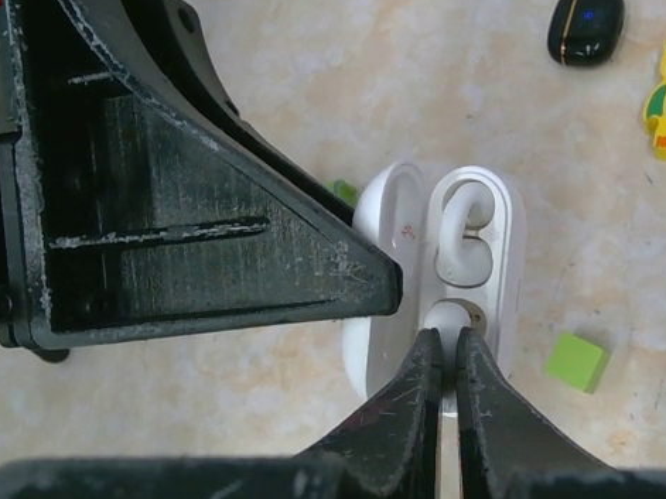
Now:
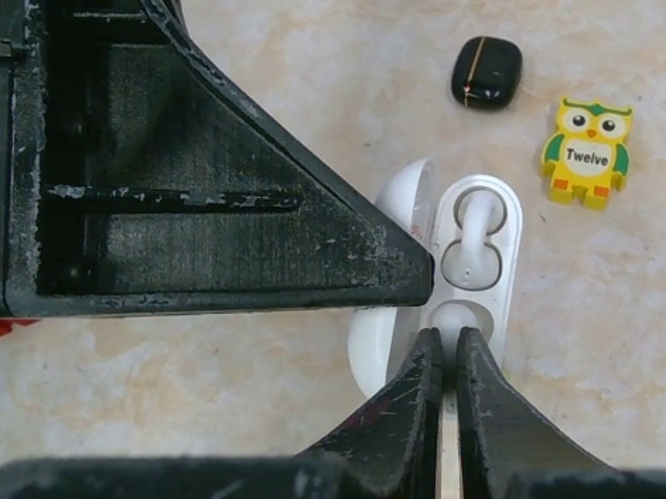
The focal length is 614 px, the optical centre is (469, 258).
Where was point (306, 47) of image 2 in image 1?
[409, 23]
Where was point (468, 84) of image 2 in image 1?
[564, 41]
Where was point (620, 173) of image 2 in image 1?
out of view
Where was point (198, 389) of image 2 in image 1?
[329, 359]
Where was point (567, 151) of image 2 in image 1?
out of view
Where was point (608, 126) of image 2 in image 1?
out of view
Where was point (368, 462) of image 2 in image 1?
on the gripper
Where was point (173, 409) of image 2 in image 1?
[310, 376]
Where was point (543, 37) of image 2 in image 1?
out of view
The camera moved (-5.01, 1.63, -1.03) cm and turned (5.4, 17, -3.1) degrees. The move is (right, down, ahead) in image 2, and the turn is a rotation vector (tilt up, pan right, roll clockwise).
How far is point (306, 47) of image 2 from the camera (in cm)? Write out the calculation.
In image 1: (409, 23)
Lens distortion: small
With the camera's turn undone = (409, 23) rotated by (-5.4, -17, 3.1) degrees = (231, 65)
Shift in x = 231 − 306 = -75 px
Pixels from centre = 231 − 469 = -238 px
Depth = (focal length × move right − pixels from centre × move ahead) ÷ shift = (614 × (-5.01) − (-238) × (-1.03)) ÷ (-75) = (-3076.14 − 245.14) ÷ (-75) = -3321.28 ÷ (-75) = 44.3 cm
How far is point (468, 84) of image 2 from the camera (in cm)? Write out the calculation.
In image 1: (564, 41)
Lens distortion: small
With the camera's turn undone = (564, 41) rotated by (-5.4, -17, 3.1) degrees = (390, 106)
Shift in x = 390 − 468 = -78 px
Pixels from centre = 390 − 469 = -79 px
Depth = (focal length × move right − pixels from centre × move ahead) ÷ shift = (614 × (-5.01) − (-79) × (-1.03)) ÷ (-78) = (-3076.14 − 81.37) ÷ (-78) = -3157.51 ÷ (-78) = 40.5 cm
